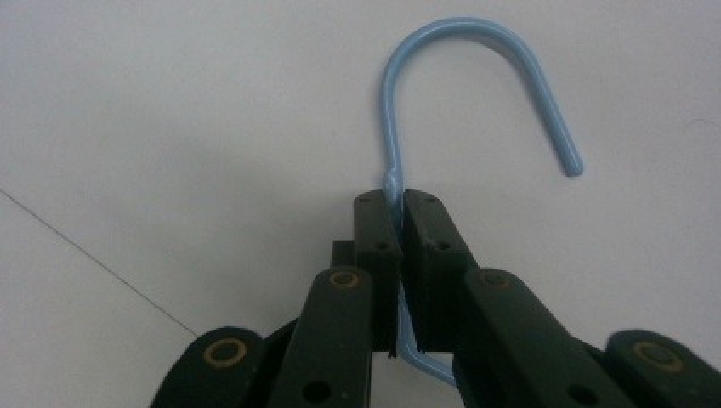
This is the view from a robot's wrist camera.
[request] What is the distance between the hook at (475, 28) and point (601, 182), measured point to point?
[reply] Estimated: 6.0cm.
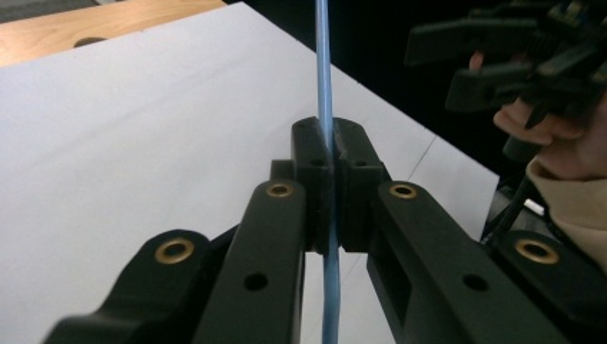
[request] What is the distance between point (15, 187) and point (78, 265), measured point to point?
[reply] Estimated: 8.8cm.
